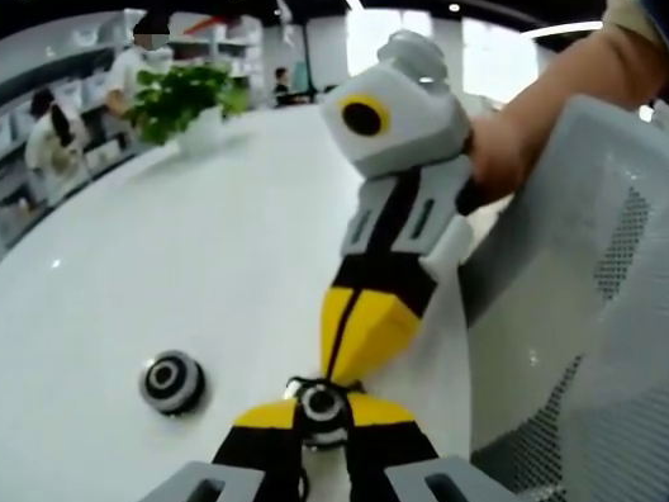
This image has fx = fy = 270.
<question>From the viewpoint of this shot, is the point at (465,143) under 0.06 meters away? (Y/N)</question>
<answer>N</answer>
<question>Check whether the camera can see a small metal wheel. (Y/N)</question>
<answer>Y</answer>
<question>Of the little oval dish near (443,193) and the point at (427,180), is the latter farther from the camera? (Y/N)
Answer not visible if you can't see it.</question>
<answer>not visible</answer>
